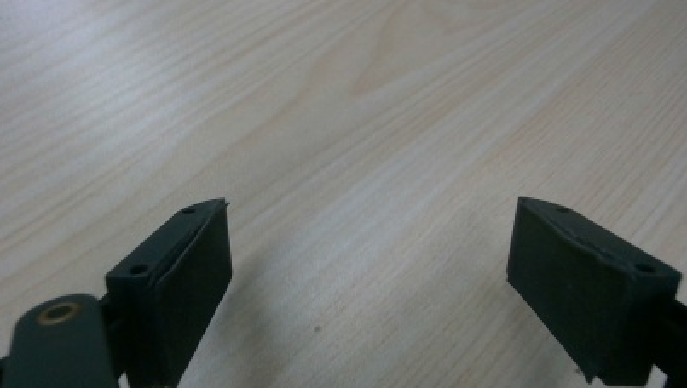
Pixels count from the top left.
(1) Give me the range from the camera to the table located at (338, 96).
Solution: 14.9 centimeters.
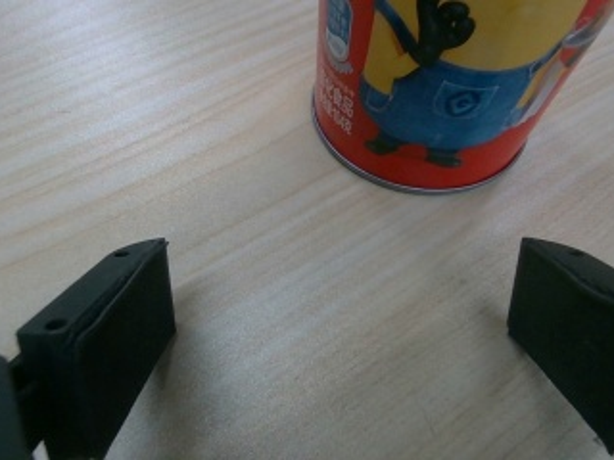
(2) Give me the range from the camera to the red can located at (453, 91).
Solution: 8.7 centimeters.
